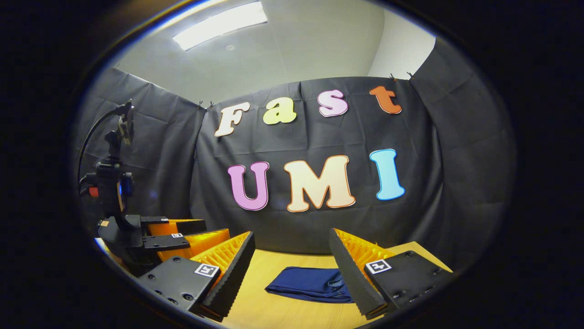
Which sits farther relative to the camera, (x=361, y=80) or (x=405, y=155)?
(x=361, y=80)

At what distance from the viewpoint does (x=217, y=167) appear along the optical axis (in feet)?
3.112

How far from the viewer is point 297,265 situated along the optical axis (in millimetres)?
645

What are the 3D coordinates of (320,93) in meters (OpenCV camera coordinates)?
(0.206, -0.625, 0.937)

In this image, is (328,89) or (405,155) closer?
(405,155)

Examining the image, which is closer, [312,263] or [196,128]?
[312,263]

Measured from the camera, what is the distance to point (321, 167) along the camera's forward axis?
807 mm

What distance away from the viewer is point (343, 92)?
2.936 feet

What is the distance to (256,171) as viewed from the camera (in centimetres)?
87.7

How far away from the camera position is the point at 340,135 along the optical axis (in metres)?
0.832

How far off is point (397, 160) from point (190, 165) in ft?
4.813

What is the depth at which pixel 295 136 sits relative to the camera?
0.885 meters

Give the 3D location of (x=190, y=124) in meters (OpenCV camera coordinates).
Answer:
(-0.916, -0.444, 1.009)

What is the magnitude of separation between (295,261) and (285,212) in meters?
0.352

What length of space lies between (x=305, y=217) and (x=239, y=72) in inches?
78.22

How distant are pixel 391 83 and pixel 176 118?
1.866 meters

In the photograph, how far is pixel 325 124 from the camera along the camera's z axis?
87.5 cm
